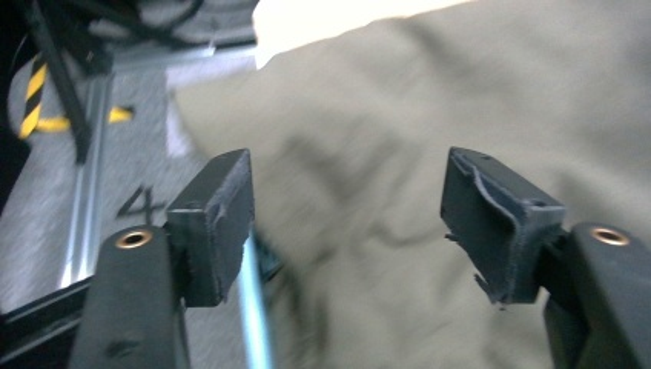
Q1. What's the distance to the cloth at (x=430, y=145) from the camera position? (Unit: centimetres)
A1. 27.8 cm.

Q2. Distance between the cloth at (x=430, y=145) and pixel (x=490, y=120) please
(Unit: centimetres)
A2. 5.8 cm.

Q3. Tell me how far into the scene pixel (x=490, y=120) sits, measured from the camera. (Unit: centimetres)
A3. 28.5 cm.

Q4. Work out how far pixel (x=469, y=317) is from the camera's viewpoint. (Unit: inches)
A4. 8.8 in.

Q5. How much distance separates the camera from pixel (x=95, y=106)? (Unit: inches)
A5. 42.8 in.

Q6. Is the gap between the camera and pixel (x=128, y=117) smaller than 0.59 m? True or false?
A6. False.

